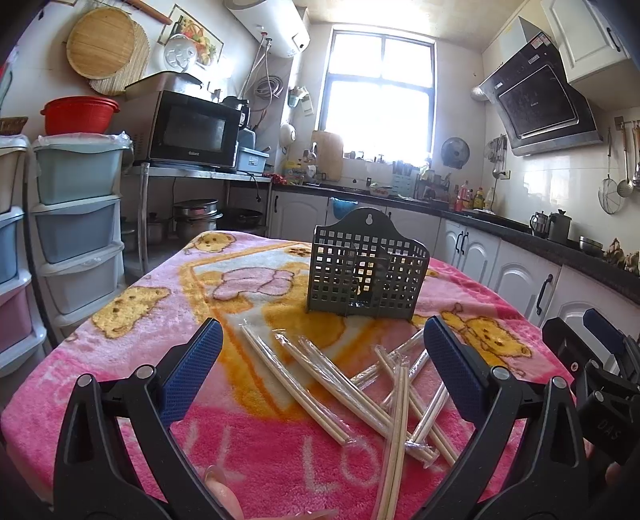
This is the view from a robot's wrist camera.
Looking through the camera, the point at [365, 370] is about 24.9 cm away.
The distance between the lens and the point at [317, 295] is 36.3 cm.
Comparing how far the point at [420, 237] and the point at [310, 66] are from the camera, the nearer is the point at [420, 237].
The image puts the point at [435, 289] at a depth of 52.4 cm.
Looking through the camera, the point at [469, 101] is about 176.1 cm away.
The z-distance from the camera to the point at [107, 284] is 56.5 cm.
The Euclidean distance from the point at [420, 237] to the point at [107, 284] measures 177.1 cm.
